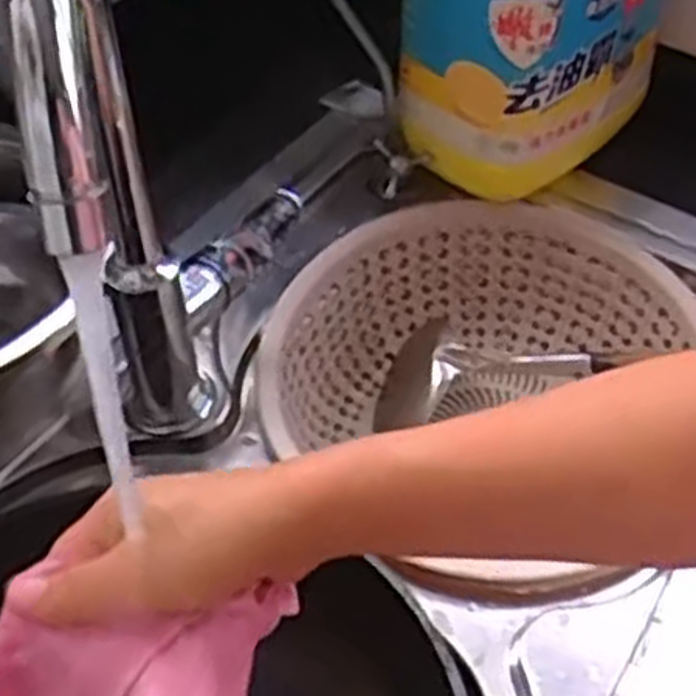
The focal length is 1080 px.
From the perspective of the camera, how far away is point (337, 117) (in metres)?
0.877

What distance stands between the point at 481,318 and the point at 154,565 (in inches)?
18.01

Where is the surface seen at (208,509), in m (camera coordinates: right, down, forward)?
(-0.053, 0.061, 0.428)

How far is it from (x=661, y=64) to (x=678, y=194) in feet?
0.343

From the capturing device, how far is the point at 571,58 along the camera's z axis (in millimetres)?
696

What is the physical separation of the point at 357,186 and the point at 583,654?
0.398 m

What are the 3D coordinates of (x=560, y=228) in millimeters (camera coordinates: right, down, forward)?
(157, -88, 780)

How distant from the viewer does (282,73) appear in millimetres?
983

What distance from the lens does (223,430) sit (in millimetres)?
684

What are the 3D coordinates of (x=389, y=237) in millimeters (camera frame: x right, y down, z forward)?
(31, -81, 784)

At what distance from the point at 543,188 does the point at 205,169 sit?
366 millimetres

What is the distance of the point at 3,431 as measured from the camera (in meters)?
0.644

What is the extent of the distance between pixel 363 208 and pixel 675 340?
0.252 meters

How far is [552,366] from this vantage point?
2.355 ft

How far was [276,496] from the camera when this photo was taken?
419 millimetres

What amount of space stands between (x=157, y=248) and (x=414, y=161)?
271 millimetres

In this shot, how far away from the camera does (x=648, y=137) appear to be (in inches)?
32.34

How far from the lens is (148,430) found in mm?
670
